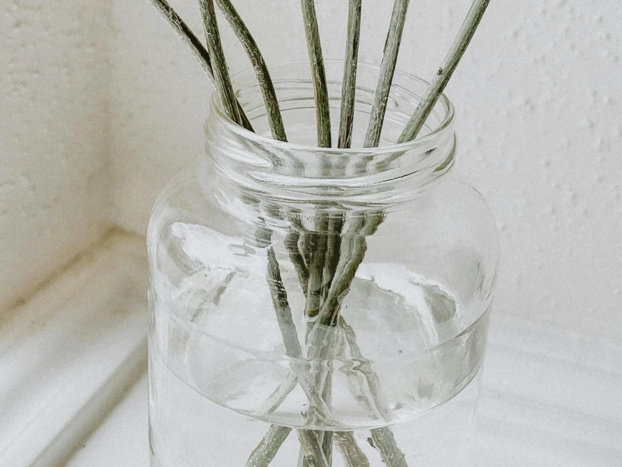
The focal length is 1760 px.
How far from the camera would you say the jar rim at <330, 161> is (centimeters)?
43.0 centimeters

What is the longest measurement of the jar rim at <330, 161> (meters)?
0.061 meters

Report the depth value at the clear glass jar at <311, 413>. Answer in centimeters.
45.2 centimeters

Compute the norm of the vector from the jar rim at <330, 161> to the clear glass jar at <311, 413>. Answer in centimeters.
6.9 centimeters

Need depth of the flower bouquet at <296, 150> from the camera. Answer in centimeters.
42.8 centimeters

